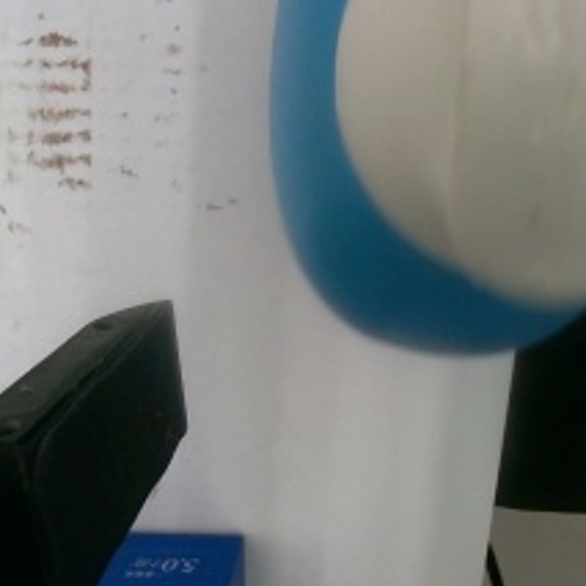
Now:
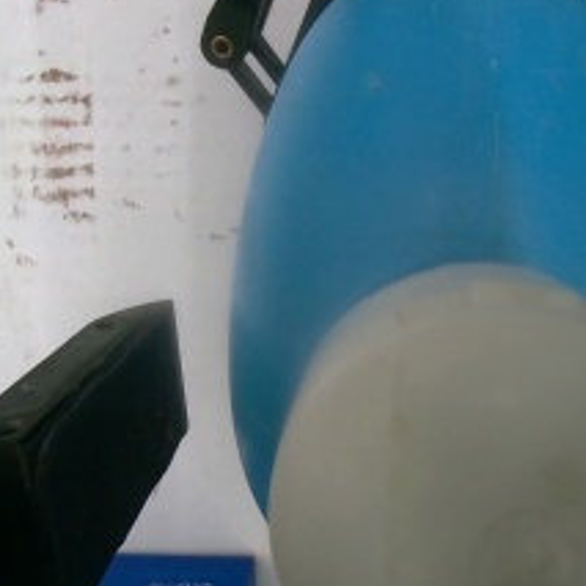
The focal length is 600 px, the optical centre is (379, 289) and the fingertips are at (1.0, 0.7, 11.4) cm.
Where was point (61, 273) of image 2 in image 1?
[54, 241]
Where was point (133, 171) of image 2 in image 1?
[131, 139]
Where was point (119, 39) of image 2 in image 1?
[121, 6]
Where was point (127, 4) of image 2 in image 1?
out of view
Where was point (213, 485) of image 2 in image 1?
[204, 462]
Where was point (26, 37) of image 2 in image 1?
[26, 0]
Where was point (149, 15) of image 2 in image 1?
out of view
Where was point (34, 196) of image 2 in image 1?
[29, 162]
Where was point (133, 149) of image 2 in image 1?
[131, 117]
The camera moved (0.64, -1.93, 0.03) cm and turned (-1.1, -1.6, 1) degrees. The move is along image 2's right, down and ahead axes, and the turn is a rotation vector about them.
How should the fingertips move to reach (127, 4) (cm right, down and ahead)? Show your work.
In image 1: out of view, so can't triangulate
Depth ≈ 27.4 cm
Right of the camera ≈ -11.6 cm
Down from the camera ≈ -13.2 cm
From the fingertips = (right, down, depth) - fingertips = (-11.6, -13.2, 27.4) - (1.0, 0.7, 11.4) = (-12.6, -13.9, 16.0) cm
Between the fingers? no
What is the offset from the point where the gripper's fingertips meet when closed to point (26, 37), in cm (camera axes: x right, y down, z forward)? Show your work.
In image 1: (26, 0)
Lens distortion: small
Without the rotation = (26, 0) rotated by (1.1, 1.6, -1) degrees = (40, -4)
Disparity in y = -4 - 37 = -41 px
Pixels from centre = -4 - 289 = -293 px
Depth = (focal length · move down - pixels from centre · move ahead) / disparity = (600 · (-1.93) - (-293) · 0.03) / (-41) = (-1158 - (-8.79)) / (-41) = -1149.21 / (-41) = 28.0 cm
Right of the camera ≈ -16.7 cm
Down from the camera ≈ -12.0 cm
From the fingertips = (right, down, depth) - fingertips = (-16.7, -12.0, 28.0) - (1.0, 0.7, 11.4) = (-17.7, -12.7, 16.6) cm
Between the fingers? no
